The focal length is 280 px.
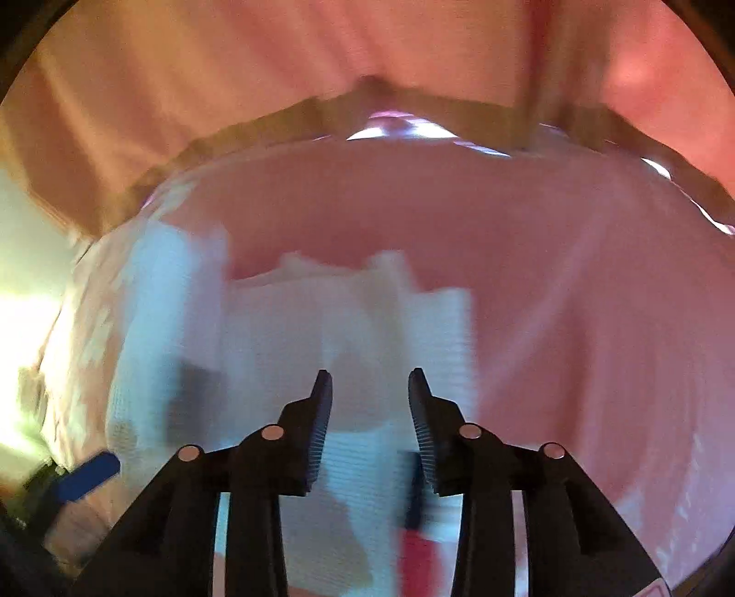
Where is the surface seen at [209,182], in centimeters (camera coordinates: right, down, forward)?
(-26.9, -21.4, 40.3)

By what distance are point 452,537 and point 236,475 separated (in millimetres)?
141

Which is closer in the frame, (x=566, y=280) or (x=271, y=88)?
(x=566, y=280)

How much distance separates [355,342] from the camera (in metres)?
0.204

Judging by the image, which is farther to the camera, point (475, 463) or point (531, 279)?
point (531, 279)

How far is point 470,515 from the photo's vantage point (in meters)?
0.051

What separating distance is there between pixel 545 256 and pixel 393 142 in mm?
243

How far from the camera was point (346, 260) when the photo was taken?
24.9cm

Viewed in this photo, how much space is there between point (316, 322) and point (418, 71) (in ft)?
0.885

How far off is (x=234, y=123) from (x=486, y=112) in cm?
33.3

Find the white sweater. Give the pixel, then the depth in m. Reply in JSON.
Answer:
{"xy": [285, 331], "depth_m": 0.221}

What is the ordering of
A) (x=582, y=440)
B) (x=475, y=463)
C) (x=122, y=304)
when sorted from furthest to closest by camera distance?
(x=122, y=304)
(x=582, y=440)
(x=475, y=463)

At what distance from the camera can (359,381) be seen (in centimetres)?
18.9

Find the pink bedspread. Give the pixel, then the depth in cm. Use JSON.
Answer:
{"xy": [574, 276], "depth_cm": 18.9}

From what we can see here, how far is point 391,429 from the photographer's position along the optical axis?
0.167 meters

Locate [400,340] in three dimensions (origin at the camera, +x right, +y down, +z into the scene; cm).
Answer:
(2.5, 2.4, 19.9)

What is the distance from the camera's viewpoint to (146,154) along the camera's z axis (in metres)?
0.324

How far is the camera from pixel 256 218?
1.032 ft

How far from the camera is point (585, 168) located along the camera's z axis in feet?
0.764
